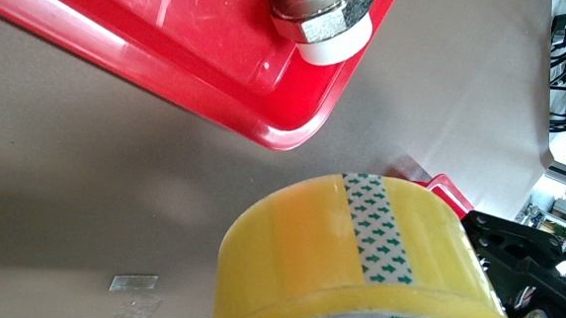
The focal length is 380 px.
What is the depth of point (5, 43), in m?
0.138
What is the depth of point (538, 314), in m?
0.209
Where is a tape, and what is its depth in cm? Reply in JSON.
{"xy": [355, 269], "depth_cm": 11.1}
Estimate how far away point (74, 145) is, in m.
0.172
